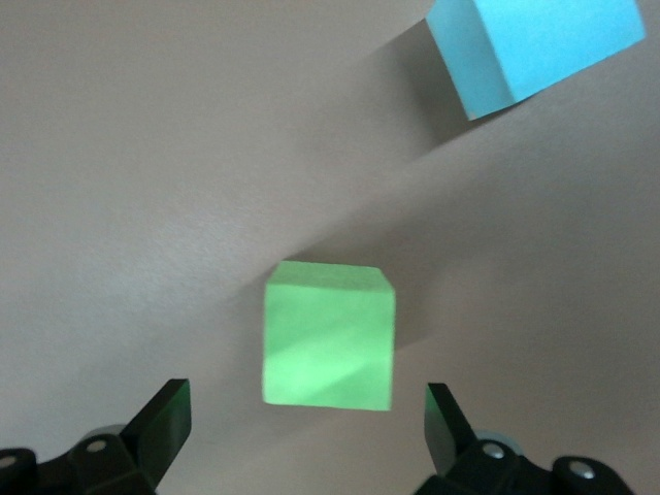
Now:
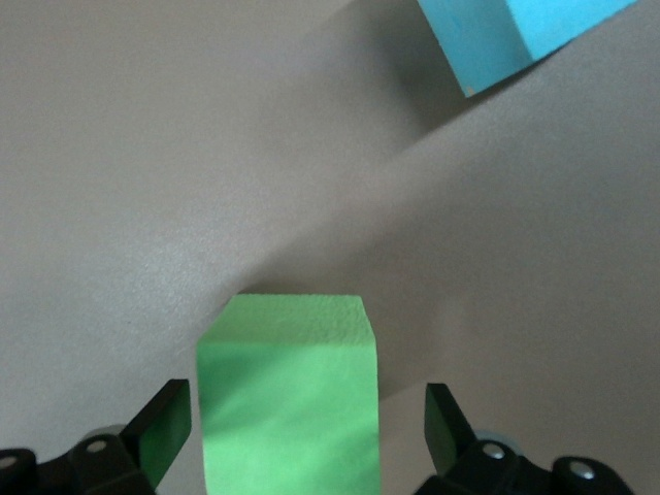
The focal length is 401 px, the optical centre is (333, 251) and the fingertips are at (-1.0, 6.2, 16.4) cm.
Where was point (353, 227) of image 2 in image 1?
[376, 213]
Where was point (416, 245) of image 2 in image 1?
[424, 231]
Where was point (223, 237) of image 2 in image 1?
[275, 215]
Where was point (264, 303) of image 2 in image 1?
[306, 266]
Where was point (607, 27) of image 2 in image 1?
[579, 75]
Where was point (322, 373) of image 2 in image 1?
[355, 311]
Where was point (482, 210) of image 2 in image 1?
[476, 207]
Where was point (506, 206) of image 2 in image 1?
[496, 205]
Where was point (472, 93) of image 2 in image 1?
[474, 118]
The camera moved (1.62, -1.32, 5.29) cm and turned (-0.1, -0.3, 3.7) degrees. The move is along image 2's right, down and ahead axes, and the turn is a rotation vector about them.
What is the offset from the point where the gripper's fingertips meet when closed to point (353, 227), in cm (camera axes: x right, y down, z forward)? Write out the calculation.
In image 1: (376, 213)
Lens distortion: small
With the camera's turn undone = (376, 213) rotated by (0.1, 0.3, -3.7) degrees = (376, 210)
Parallax in x = 376 - 353 = 23 px
Pixels from centre = 376 - 333 = 43 px
Depth = (focal length * move right - pixels from centre * move ahead) / parallax = (401 * 1.62 - 43 * 5.29) / 23 = (649.62 - 227.47) / 23 = 422.15 / 23 = 18.4 cm
Right of the camera = (x - centre x) * depth / focal length = (353 - 333) * 18.4 / 401 = 0.9 cm
Down from the camera = (y - centre y) * depth / focal length = (227 - 251) * 18.4 / 401 = -1.1 cm
Offset = (right, down, depth) - fingertips = (0.9, -1.1, 18.4) - (-1.0, 6.2, 16.4) = (1.9, -7.3, 2.0) cm
Between the fingers? no
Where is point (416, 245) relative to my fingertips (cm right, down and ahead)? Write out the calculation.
In image 1: (424, 231)
Lens distortion: small
With the camera's turn undone = (424, 231) rotated by (0.1, 0.3, -3.7) degrees = (425, 224)
Parallax in y = 224 - 245 = -21 px
Pixels from centre = 224 - 251 = -27 px
Depth = (focal length * move down - pixels from centre * move ahead) / parallax = (401 * (-1.32) - (-27) * 5.29) / (-21) = (-529.32 - (-142.83)) / (-21) = -386.49 / (-21) = 18.4 cm
Right of the camera = (x - centre x) * depth / focal length = (416 - 333) * 18.4 / 401 = 3.8 cm
Down from the camera = (y - centre y) * depth / focal length = (245 - 251) * 18.4 / 401 = -0.3 cm
Offset = (right, down, depth) - fingertips = (3.8, -0.3, 18.4) - (-1.0, 6.2, 16.4) = (4.8, -6.5, 2.0) cm
Between the fingers? no
